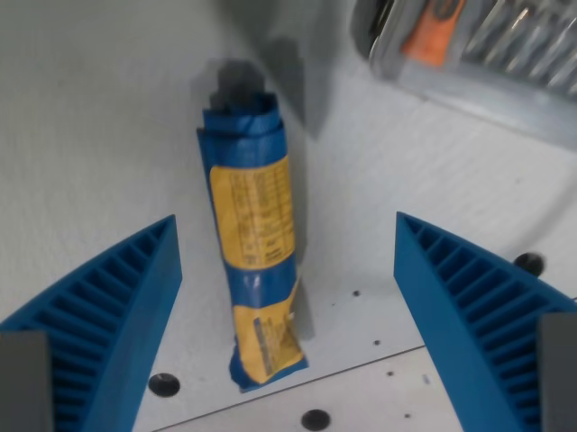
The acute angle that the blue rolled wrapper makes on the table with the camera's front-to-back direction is 2°.
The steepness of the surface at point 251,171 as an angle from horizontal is 7°.
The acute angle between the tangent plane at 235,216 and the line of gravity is 61°.
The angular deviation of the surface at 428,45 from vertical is 86°.
